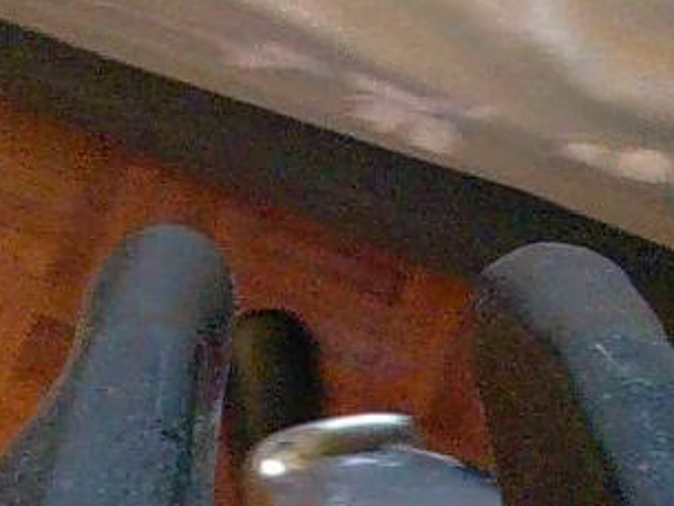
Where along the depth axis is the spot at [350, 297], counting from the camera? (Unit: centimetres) 66.7cm
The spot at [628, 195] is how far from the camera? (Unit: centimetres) 33.5cm
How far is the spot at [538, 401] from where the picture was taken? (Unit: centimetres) 8.3cm
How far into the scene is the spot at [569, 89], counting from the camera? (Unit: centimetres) 28.9cm
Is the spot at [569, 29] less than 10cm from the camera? no
